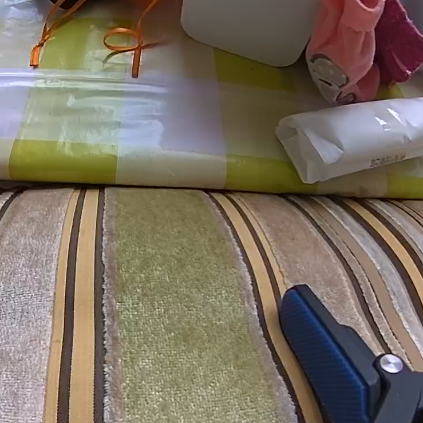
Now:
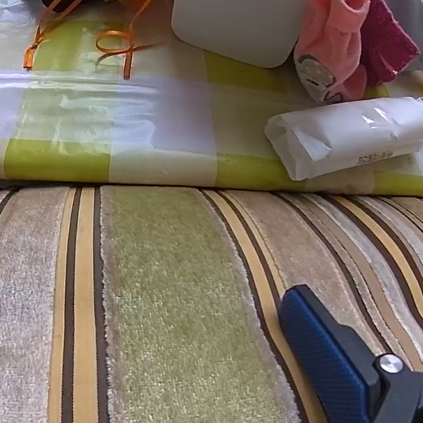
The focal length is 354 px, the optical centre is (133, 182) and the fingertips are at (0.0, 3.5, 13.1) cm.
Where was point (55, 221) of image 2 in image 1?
[57, 223]
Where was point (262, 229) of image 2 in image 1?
[268, 233]
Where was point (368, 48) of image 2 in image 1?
[381, 47]
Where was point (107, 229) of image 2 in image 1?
[110, 232]
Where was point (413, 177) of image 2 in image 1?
out of view
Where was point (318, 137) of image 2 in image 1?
[330, 139]
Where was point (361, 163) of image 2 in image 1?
[373, 166]
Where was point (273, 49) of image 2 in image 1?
[285, 48]
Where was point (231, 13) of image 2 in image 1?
[242, 10]
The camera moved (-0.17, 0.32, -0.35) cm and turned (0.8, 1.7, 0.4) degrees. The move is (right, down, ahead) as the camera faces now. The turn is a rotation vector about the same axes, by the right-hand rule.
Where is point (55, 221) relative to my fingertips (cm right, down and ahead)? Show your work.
Match in image 1: (57, 223)
Lens distortion: small
Without the rotation = (57, 223) rotated by (-0.8, -1.7, -0.4) degrees = (46, 229)
Shift in x = 46 − 55 = -9 px, too small to triangulate
Depth ≈ 14.3 cm
Right of the camera = (x − centre x) × depth / focal length = (55 − 133) × 14.3 / 354 = -3.2 cm
Down from the camera = (y − centre y) × depth / focal length = (221 − 182) × 14.3 / 354 = 1.6 cm
Offset = (right, down, depth) − fingertips = (-3.2, 1.6, 14.3) − (0.0, 3.5, 13.1) = (-3.2, -1.9, 1.2) cm
Would the fingertips close on that exact spot? no
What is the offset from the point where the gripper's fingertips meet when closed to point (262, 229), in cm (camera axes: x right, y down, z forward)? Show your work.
Match in image 1: (268, 233)
Lens distortion: too large to triangulate
Depth ≈ 14.1 cm
Right of the camera ≈ 5.4 cm
Down from the camera ≈ 2.0 cm
Offset = (right, down, depth) − fingertips = (5.4, 2.0, 14.1) − (0.0, 3.5, 13.1) = (5.4, -1.5, 1.0) cm
Would the fingertips close on that exact spot? no
